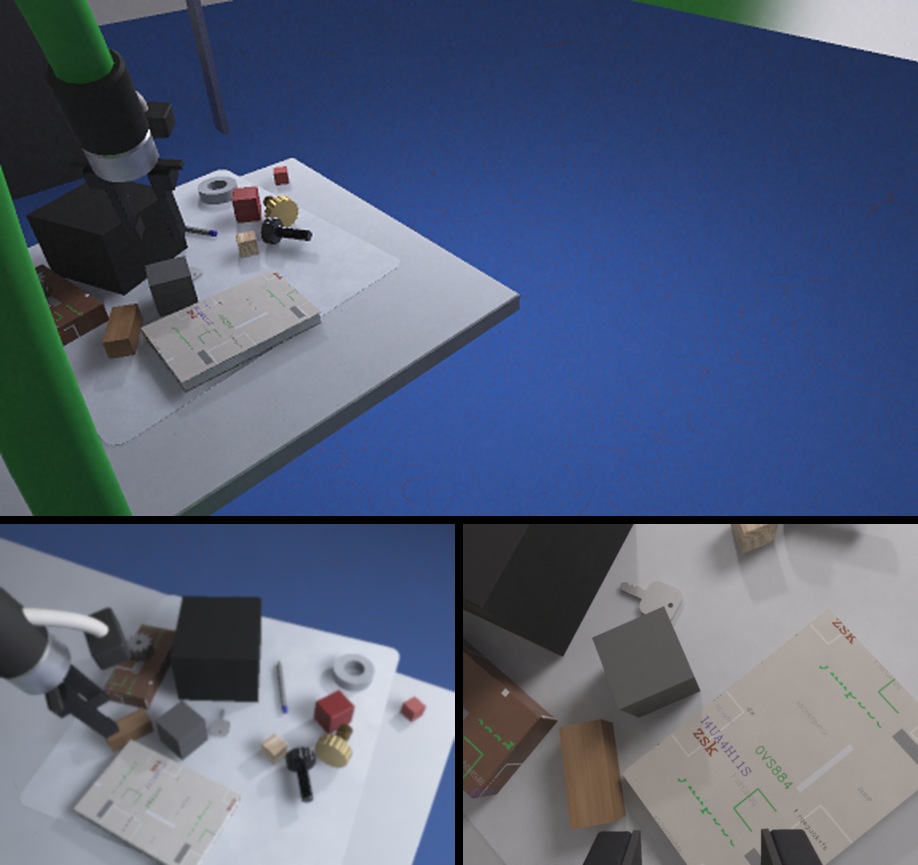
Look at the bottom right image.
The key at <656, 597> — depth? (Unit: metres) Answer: 0.276
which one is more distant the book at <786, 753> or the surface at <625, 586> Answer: surface at <625, 586>
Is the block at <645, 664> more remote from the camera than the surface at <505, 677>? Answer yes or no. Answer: no
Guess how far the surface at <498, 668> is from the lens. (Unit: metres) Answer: 0.283
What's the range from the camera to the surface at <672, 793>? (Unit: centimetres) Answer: 23.9
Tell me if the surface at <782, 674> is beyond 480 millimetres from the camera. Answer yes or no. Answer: no
